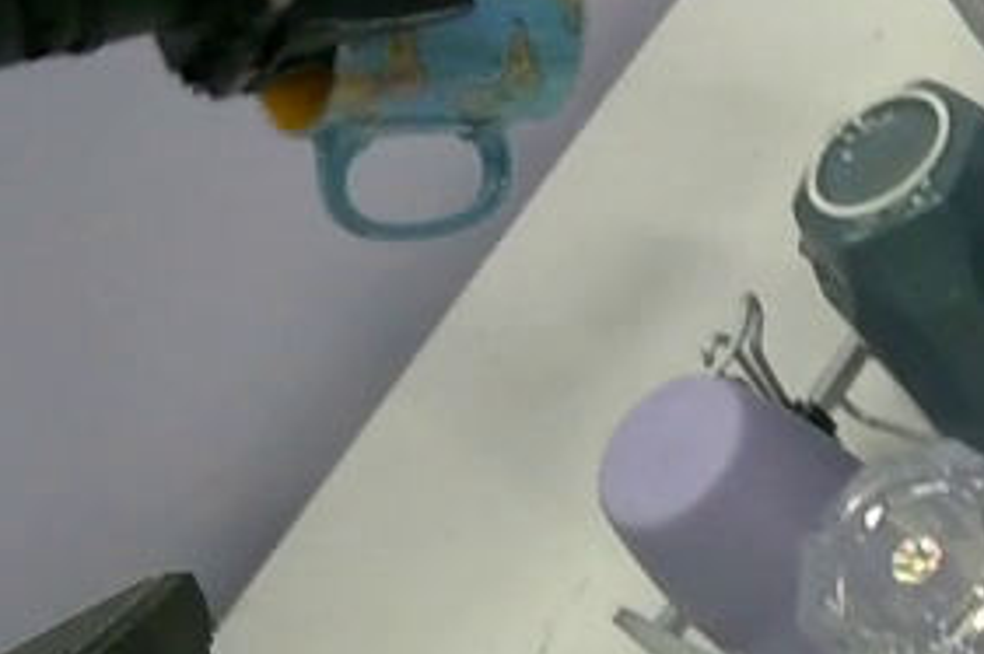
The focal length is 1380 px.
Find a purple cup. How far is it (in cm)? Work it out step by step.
Location: (719, 477)
Edges: (695, 628), (849, 451)
Apparent size = sqrt((849 - 695)^2 + (628 - 451)^2) = 235 px
Physical size: about 6.9 cm
Depth = focal length * physical size / apparent size = 1380 * 6.9 / 235 = 40.5 cm
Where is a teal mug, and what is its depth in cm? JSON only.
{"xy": [470, 75], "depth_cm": 52.2}
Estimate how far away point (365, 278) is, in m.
0.864
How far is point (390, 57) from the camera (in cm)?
49.9
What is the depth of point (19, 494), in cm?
78.2
